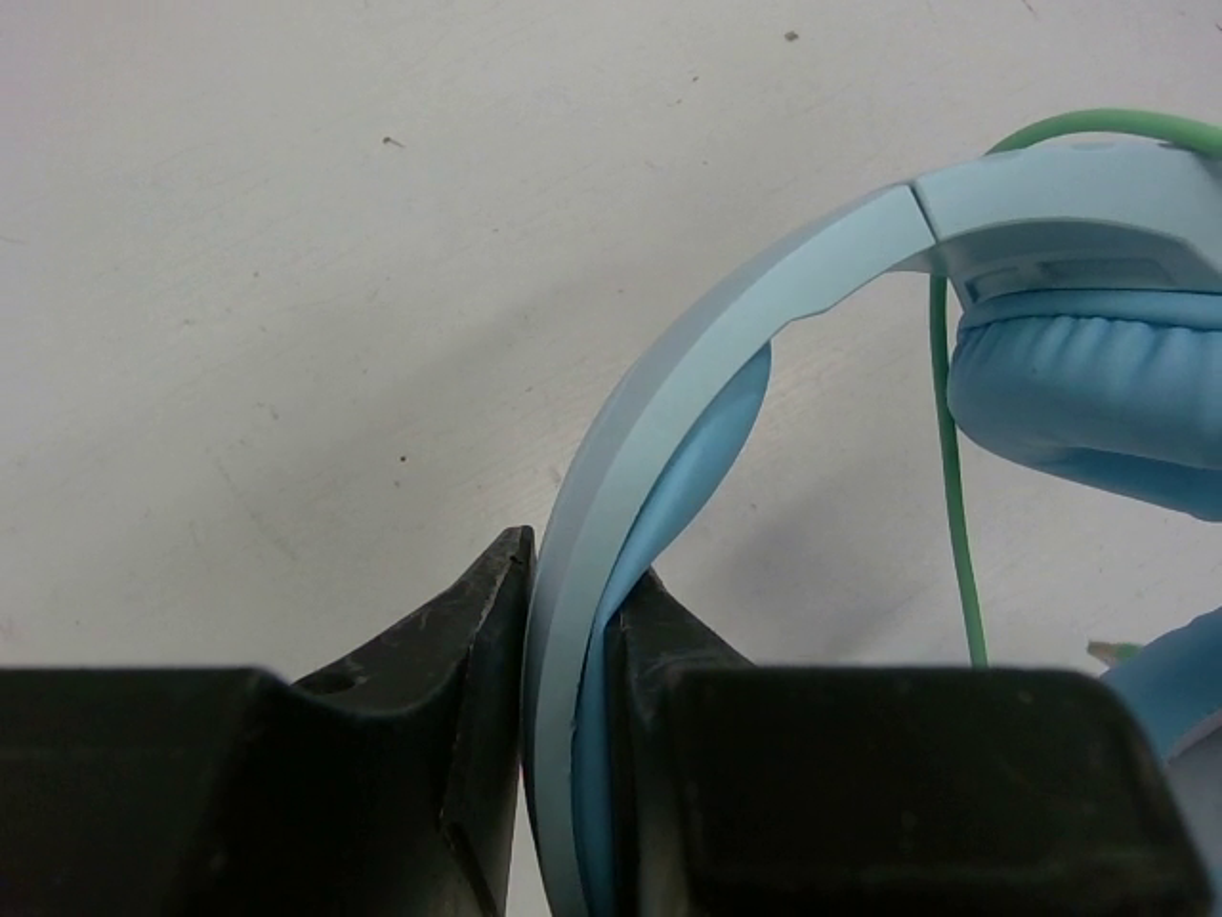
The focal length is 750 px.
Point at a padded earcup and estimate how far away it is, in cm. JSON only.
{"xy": [1089, 386], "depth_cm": 11.5}
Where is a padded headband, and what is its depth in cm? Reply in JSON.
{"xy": [1100, 214], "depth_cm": 10.0}
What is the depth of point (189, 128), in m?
0.35
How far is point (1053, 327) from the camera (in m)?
0.12
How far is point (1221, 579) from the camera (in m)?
0.34
